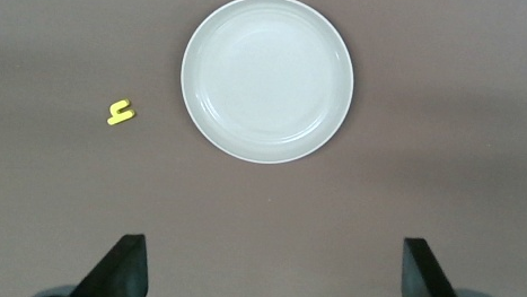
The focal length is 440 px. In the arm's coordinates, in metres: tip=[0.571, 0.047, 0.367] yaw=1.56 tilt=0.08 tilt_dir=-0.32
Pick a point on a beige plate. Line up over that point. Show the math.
Beige plate: at (268, 77)
Going straight down, the gripper lands at: (303, 79)
Error right in the picture ≈ -0.042 m
Error up in the picture ≈ 0.004 m
Picture right, in the arm's axes = (cos(yaw), sin(yaw)) = (cos(1.56), sin(1.56)) = (0.011, 1.000)
Picture up, in the arm's axes = (-sin(yaw), cos(yaw)) = (-1.000, 0.011)
Move = error right × picture right + error up × picture up = -0.042 × (0.011, 1.000) + 0.004 × (-1.000, 0.011) = (-0.004, -0.042) m
Target = tip + move = (0.571, 0.047) + (-0.004, -0.042) = (0.567, 0.005) m
Distance to move = √((-0.004)² + (-0.042)²) = 0.042 m
Lined up to begin with (within 0.02 m)? 0.042 ≥ 0.02, so no
